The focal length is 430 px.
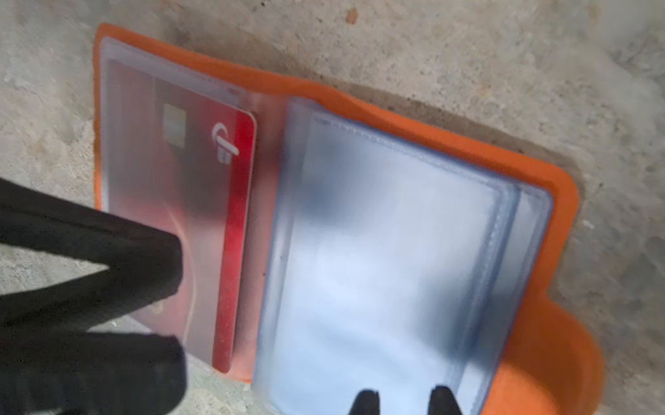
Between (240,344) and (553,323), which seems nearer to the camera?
(553,323)

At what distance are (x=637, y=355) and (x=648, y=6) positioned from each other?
72mm

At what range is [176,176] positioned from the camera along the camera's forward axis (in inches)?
5.40

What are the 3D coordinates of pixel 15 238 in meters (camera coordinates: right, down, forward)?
(-0.062, 0.005, 0.098)

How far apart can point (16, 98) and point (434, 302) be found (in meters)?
0.200

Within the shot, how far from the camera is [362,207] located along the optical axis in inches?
4.47

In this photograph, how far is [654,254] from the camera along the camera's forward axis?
0.084 metres

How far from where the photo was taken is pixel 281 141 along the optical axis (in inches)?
4.78

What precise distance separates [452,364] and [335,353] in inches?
1.40

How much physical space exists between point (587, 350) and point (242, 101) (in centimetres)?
10.5

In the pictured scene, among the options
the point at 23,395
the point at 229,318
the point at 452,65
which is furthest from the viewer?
the point at 229,318

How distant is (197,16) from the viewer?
0.137m

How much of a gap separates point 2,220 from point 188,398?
0.125 m

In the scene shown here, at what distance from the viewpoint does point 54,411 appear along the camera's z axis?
0.078 meters

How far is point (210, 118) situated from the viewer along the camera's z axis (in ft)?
0.402

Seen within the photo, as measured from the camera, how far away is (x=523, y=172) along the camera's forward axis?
9.4cm

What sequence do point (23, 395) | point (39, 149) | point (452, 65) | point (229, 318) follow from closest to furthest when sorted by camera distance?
point (23, 395) → point (452, 65) → point (229, 318) → point (39, 149)

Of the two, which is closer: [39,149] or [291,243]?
[291,243]

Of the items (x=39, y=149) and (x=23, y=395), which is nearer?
(x=23, y=395)

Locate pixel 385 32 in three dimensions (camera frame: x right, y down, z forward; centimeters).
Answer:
(1.4, -4.1, 10.4)

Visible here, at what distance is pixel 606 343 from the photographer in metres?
0.096

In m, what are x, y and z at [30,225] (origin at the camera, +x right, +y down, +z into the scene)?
(-0.059, 0.002, 0.098)

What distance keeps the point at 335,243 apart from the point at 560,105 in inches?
2.62
